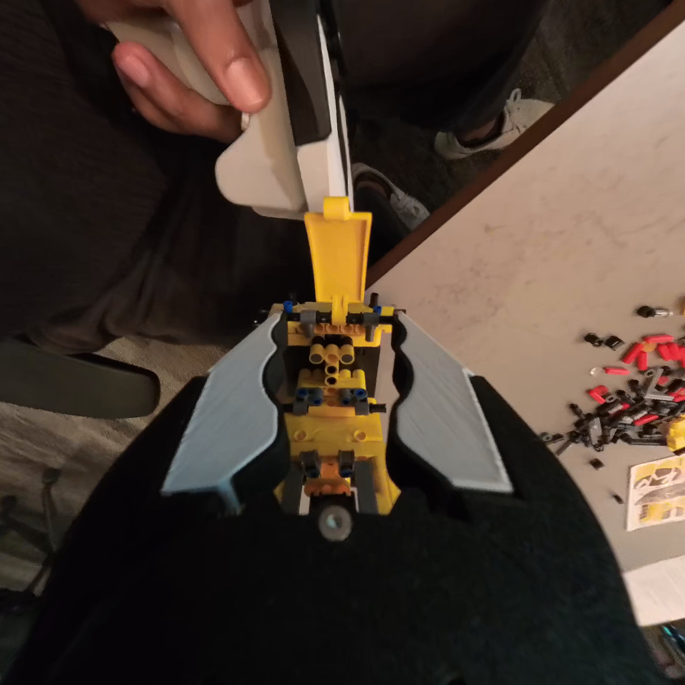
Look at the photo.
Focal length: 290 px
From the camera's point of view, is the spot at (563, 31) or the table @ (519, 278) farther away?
spot at (563, 31)

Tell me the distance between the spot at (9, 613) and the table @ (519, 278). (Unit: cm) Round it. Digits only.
194

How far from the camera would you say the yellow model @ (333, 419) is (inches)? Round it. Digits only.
6

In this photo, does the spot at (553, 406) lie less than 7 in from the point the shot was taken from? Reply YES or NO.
NO

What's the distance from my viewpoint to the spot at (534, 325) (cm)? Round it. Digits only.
20

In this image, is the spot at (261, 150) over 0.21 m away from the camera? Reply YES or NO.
NO

